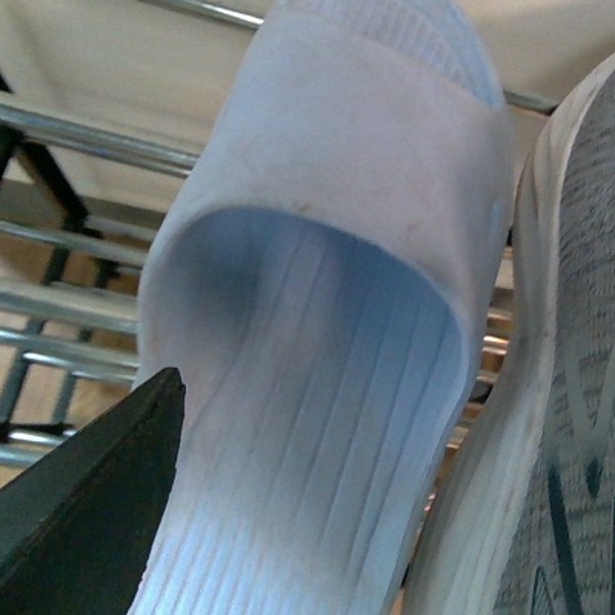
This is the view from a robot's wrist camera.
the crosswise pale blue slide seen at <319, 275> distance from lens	159 mm.
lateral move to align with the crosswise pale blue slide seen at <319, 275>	Left: 26 mm.
